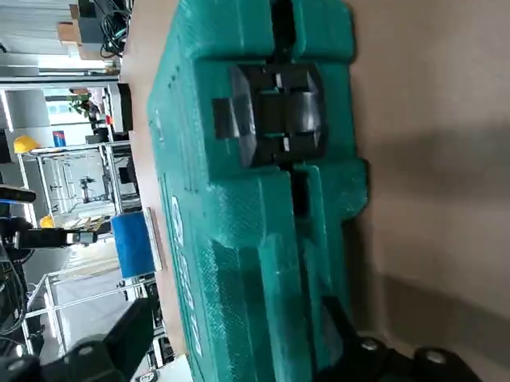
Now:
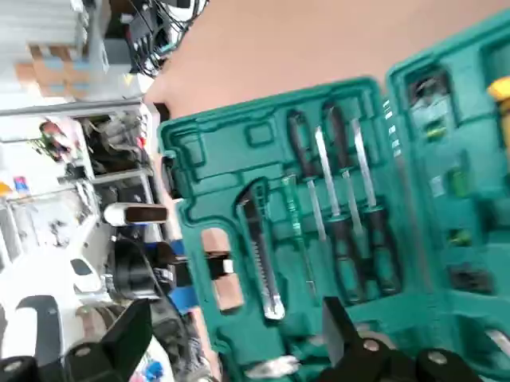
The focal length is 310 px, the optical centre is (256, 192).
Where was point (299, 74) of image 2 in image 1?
hidden
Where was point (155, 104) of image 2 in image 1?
[119, 85]
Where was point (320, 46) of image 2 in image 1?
hidden
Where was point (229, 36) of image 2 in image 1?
[144, 31]
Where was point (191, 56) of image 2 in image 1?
[134, 43]
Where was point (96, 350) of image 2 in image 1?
on the gripper
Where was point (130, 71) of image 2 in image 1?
[103, 49]
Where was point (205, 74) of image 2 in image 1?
[140, 63]
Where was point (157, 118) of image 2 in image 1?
[118, 98]
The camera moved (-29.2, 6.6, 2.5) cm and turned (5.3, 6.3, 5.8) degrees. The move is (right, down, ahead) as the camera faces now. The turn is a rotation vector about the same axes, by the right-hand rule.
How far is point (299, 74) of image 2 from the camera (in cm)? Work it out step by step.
Match in image 1: hidden, so can't triangulate
Depth by eye ≈ 50.0 cm
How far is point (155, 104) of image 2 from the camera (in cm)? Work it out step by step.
Match in image 1: (119, 85)
Lens distortion: small
With the camera's turn undone = (119, 85) rotated by (-5.3, -6.3, -5.8) degrees = (71, 127)
Parallax in x = 71 − 155 = -84 px
Pixels from centre = 71 − 256 = -185 px
Depth = (focal length × move right − pixels from centre × move ahead) / parallax = (310 × (-29.2) − (-185) × 2.5) / (-84) = (-9052 − (-462.5)) / (-84) = -8589.5 / (-84) = 102.3 cm
